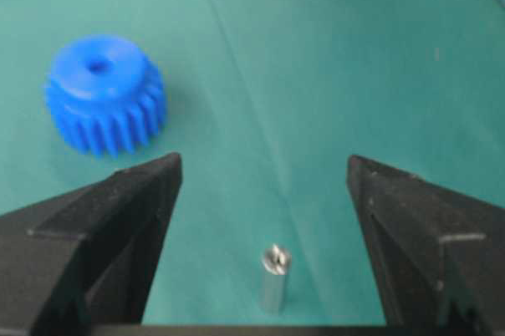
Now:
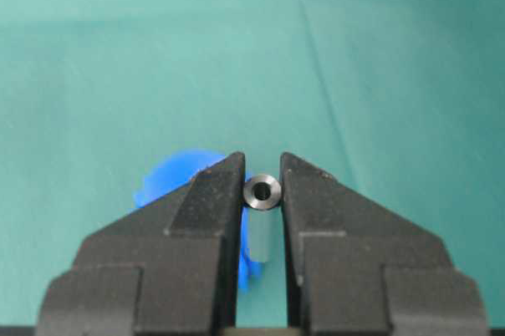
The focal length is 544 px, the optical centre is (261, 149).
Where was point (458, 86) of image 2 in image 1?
out of view
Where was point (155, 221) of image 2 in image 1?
on the gripper
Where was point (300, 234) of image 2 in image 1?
on the gripper
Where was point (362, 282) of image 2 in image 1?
on the gripper
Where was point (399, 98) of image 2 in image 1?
[277, 9]
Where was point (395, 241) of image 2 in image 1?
on the gripper
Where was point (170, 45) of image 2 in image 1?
out of view
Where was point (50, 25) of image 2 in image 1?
out of view
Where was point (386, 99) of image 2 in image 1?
[266, 10]
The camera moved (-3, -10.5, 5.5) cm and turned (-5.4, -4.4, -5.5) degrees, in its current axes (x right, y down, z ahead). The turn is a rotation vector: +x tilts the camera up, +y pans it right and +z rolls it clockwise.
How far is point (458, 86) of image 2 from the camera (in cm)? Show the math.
Same point in image 1: out of view, so can't triangulate
Depth by eye ≈ 33.3 cm
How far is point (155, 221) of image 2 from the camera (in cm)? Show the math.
Same point in image 1: it moves with the camera, so can't triangulate
Depth by eye ≈ 10.1 cm
